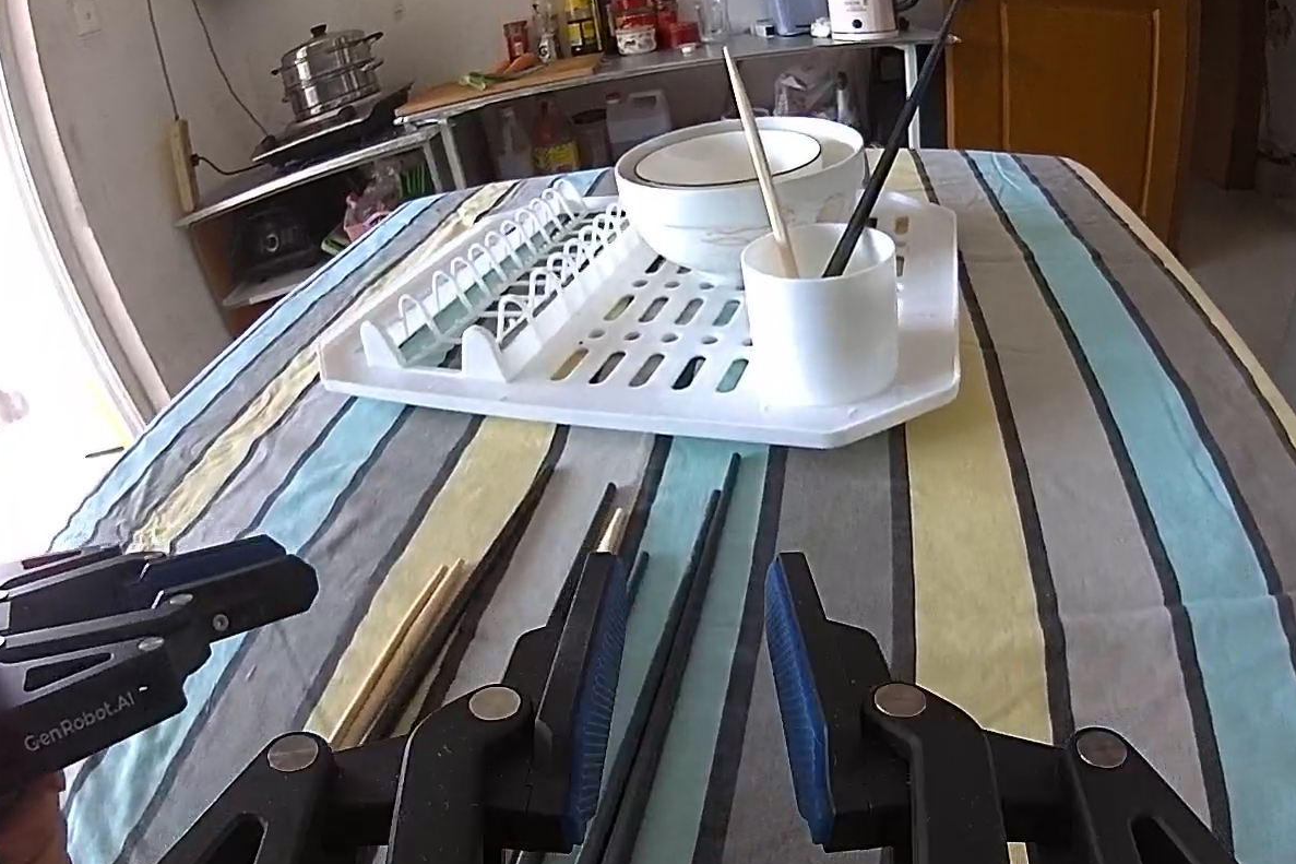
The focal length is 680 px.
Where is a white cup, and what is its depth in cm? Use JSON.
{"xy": [824, 345], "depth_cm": 27.4}
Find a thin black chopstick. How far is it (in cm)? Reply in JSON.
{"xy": [843, 246], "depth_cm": 29.9}
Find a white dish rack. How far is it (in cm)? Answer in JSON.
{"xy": [545, 316], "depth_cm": 37.8}
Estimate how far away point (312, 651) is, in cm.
22.7
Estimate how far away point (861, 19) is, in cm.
118.7
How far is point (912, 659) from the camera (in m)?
0.20
